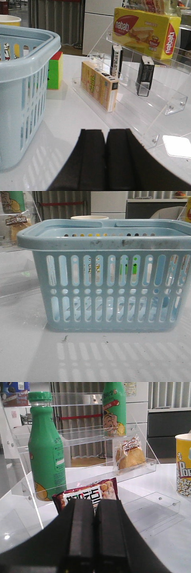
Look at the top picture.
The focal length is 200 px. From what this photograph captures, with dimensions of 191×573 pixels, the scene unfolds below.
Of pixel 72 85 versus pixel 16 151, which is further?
pixel 72 85

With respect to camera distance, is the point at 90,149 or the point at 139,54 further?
the point at 139,54

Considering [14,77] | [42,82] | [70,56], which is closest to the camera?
[14,77]

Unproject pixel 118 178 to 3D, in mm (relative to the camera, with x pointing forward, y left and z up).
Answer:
(77, -9, -32)

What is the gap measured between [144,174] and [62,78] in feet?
1.931

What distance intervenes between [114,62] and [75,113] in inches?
6.12

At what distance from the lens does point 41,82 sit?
13.34 inches

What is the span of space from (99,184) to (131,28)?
1.524 ft

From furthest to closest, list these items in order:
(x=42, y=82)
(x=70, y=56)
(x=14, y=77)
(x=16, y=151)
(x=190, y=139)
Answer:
(x=70, y=56), (x=190, y=139), (x=42, y=82), (x=16, y=151), (x=14, y=77)

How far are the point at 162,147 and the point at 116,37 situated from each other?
0.313 meters

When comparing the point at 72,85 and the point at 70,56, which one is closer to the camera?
the point at 72,85

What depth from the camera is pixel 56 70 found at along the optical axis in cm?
54.2

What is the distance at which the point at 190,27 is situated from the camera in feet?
1.333

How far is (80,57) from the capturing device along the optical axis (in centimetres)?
85.7

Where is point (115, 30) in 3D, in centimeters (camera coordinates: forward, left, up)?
(54.2, -5.5, 18.1)

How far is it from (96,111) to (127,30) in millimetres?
221

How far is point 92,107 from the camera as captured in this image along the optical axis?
0.499 m

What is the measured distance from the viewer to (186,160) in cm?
36.6

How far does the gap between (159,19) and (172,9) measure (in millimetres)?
73

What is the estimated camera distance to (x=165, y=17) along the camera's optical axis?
1.284 ft

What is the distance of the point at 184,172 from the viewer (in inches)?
13.38

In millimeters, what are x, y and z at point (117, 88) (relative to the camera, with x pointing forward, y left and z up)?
(457, -51, 15)

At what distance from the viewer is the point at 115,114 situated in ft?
1.586
